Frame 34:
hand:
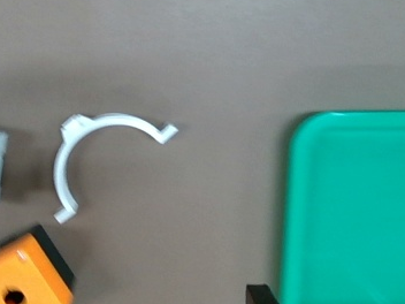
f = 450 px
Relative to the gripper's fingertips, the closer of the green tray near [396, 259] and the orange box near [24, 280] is the orange box.
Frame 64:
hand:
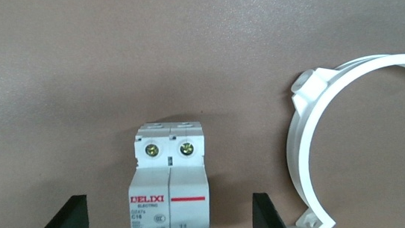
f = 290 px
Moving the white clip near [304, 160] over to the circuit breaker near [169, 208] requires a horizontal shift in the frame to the left.
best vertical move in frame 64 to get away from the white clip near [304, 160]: down
